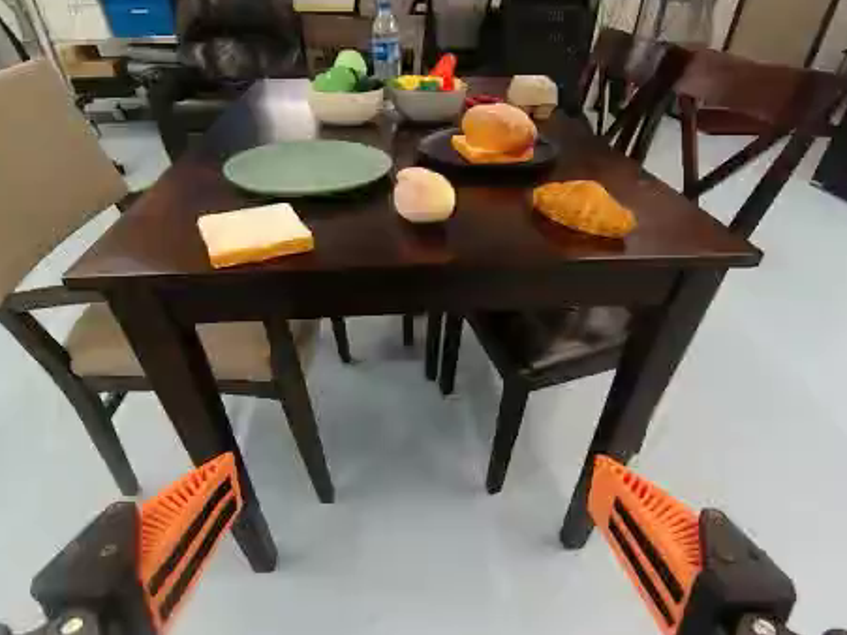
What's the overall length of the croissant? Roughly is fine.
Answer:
13 centimeters
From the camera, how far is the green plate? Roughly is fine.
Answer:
70 centimeters
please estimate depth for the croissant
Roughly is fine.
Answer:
54 centimeters
